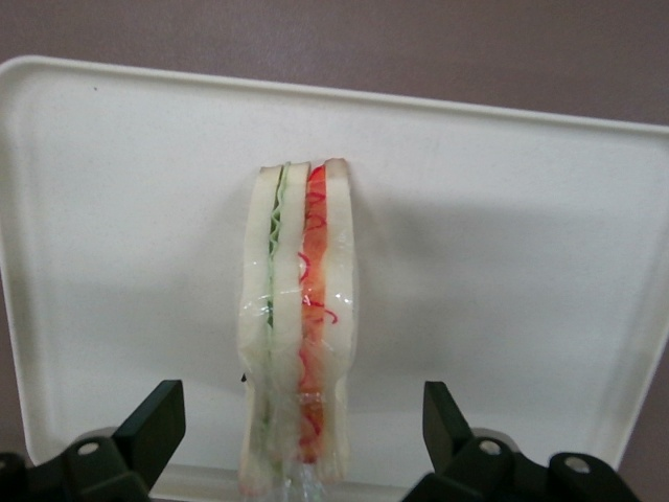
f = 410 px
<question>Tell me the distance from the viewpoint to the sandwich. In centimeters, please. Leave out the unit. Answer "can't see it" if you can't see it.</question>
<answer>16.5</answer>
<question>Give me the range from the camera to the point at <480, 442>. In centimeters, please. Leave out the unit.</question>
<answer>10.6</answer>
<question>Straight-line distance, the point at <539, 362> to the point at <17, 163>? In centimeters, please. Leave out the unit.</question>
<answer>32.0</answer>
